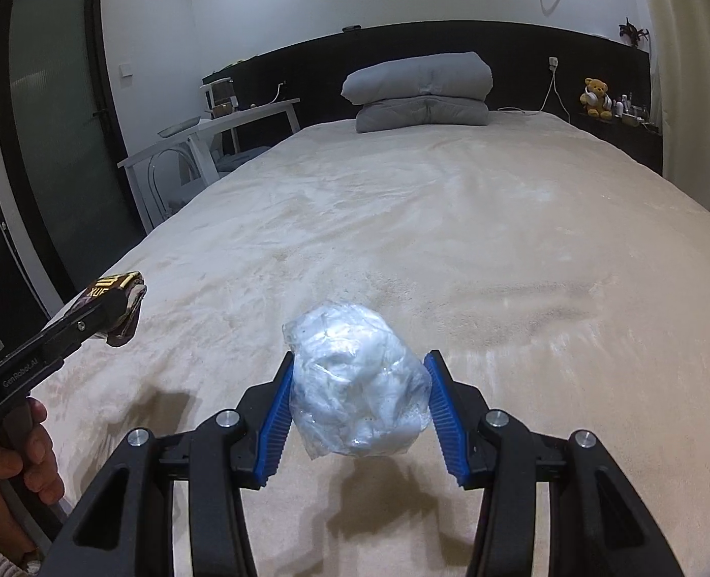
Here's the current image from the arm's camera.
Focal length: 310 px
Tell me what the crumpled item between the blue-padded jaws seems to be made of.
It seems to be made of thin, clear or whitish plastic.
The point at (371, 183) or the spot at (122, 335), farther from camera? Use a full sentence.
Checking the point at (371, 183) against the spot at (122, 335), the farther from the camera turns out to be the point at (371, 183).
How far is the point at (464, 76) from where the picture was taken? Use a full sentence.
From the viewpoint of this photo, the point at (464, 76) is 106.4 cm away.
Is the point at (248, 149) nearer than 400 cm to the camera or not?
yep
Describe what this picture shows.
A gripper holds a crumpled plastic bundle over a bed with a cream cover, while a hand at the left holds another gripper with a dark wrapper in it, and folded grey bedding or pillows lie stacked near the headboard.
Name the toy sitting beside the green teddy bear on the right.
The teddy bear is brown, not green.
